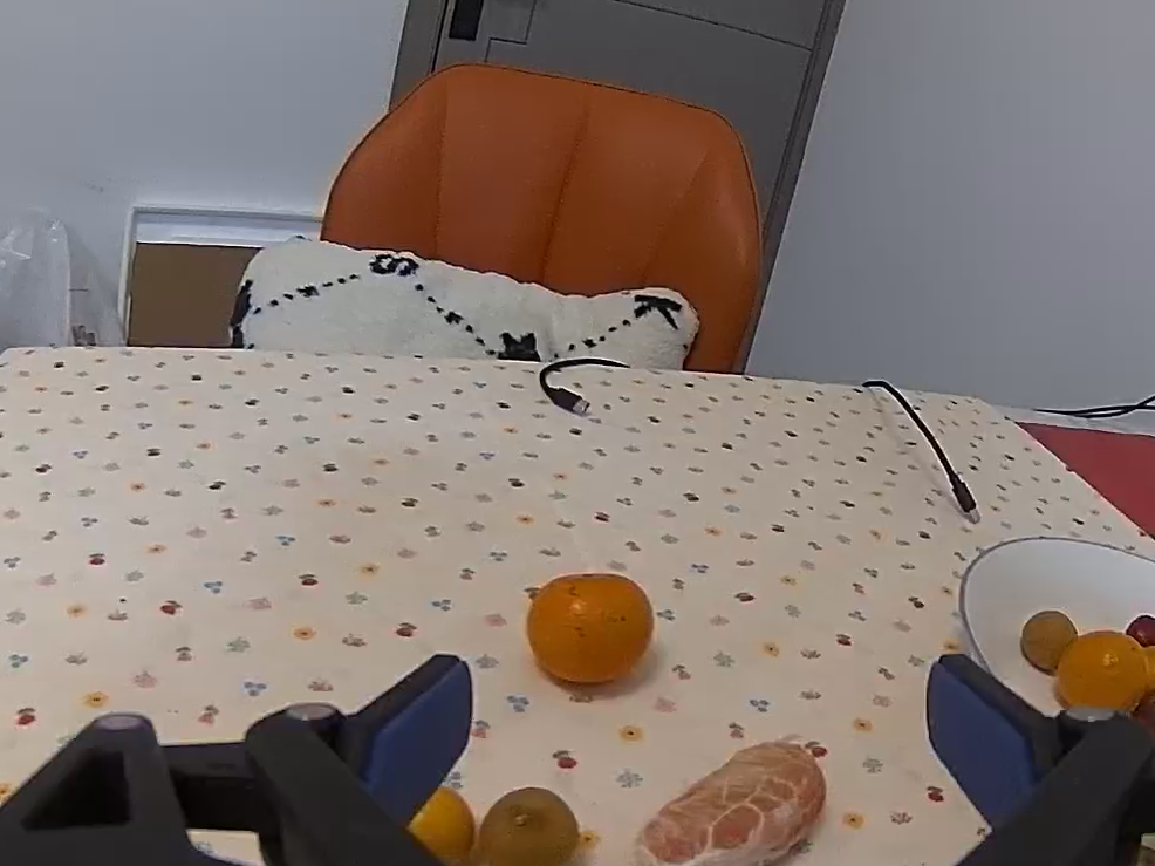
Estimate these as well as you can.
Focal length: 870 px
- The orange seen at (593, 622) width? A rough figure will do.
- About 43 millimetres across.
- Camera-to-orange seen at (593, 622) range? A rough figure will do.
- Its depth is about 281 millimetres.
